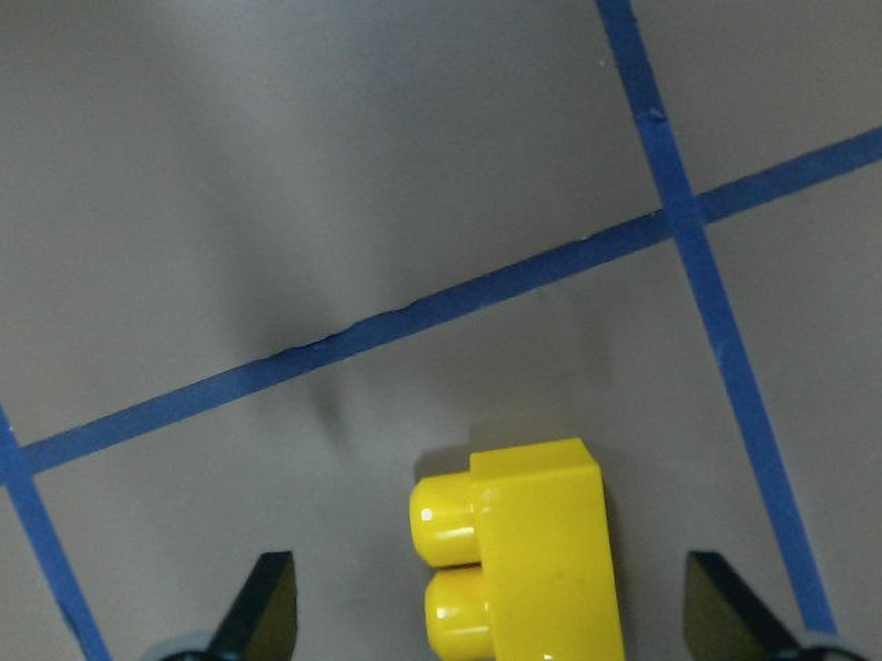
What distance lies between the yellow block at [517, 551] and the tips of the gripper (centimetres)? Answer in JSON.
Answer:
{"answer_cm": 3.0}
